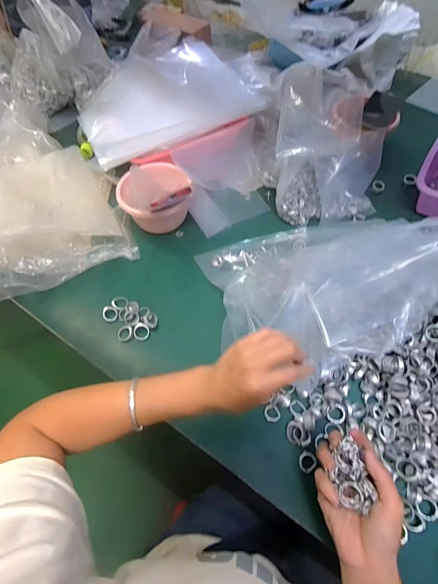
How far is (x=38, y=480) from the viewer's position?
26.7 cm

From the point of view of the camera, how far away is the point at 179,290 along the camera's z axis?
0.589m

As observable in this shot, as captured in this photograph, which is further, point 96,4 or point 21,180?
point 96,4

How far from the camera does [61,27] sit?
0.550 meters

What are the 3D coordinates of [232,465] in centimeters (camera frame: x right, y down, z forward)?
(1.9, 24.5, 44.0)

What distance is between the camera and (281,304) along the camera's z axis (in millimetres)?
374

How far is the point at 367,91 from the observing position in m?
0.813

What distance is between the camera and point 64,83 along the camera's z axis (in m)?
0.846

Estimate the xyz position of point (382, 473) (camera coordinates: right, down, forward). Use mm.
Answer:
(164, 181, 311)

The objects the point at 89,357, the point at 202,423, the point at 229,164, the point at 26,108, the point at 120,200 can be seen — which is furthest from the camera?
the point at 26,108

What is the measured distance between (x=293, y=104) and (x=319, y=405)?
49.9cm

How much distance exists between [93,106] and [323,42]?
0.580 metres

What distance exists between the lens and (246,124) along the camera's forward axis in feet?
2.362

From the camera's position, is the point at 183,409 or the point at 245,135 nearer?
the point at 183,409

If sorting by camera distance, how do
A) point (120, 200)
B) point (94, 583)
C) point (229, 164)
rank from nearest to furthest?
point (94, 583) → point (120, 200) → point (229, 164)

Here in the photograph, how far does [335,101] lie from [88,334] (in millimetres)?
784

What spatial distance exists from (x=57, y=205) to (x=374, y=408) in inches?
26.64

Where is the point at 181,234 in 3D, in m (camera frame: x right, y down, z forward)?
(-0.080, -0.122, 0.666)

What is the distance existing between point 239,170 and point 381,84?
49.3 centimetres

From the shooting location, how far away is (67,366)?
124.6 cm

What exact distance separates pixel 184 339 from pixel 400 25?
33.90 inches

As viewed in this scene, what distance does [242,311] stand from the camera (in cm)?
40.9
